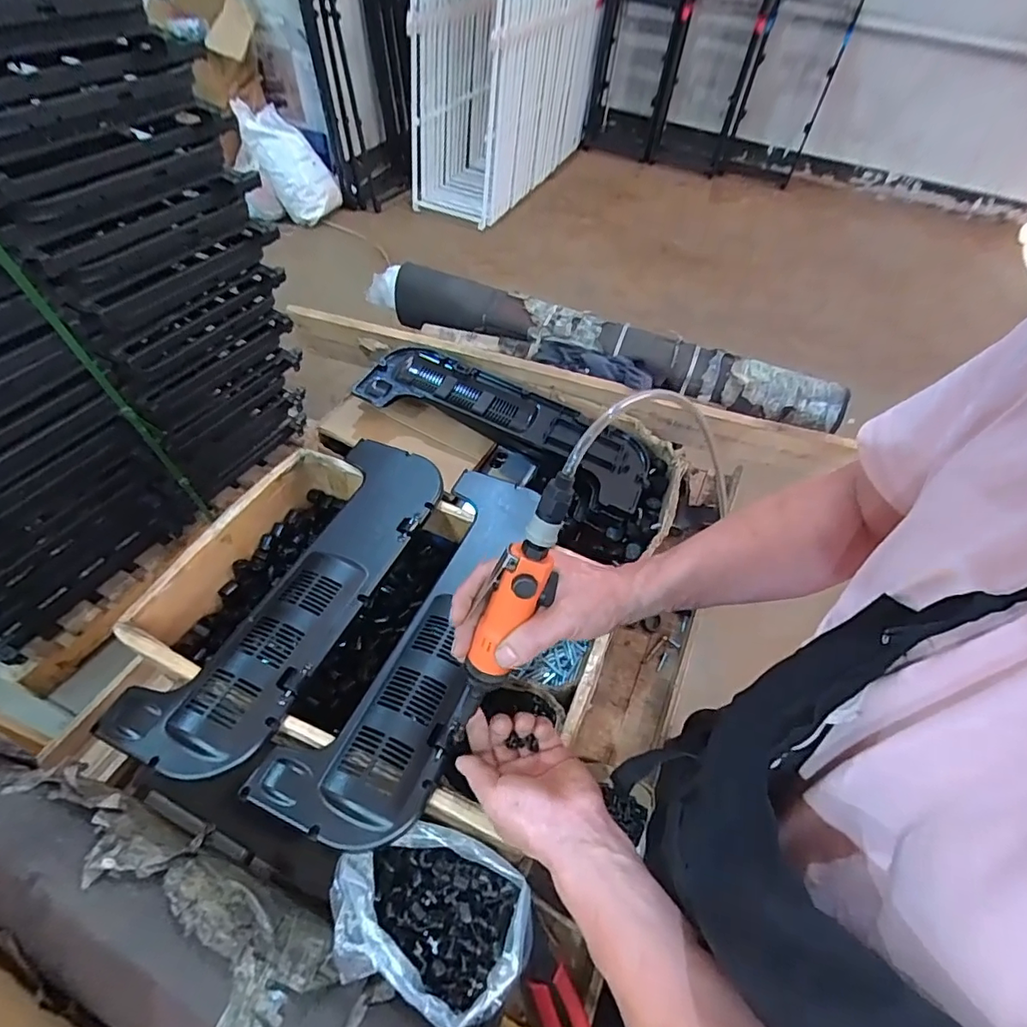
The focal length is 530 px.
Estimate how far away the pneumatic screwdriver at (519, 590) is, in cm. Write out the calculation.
Edges: (573, 482), (465, 664)
True span across the view ~ 17.3 cm
Span in the image = sqrt((573 - 465)**2 + (664 - 482)**2) = 212 px
Depth = focal length * true span / span in the image = 530 * 17.3 / 212 = 43.2 cm
